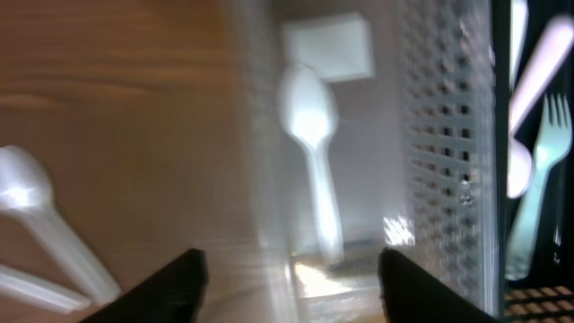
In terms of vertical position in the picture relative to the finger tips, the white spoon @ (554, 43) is further up.
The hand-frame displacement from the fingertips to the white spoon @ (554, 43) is 21.2 centimetres to the right, 5.6 centimetres up and 17.9 centimetres forward.
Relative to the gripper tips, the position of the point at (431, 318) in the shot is lower.
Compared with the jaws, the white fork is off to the right.
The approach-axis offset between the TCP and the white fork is 15.7 centimetres.
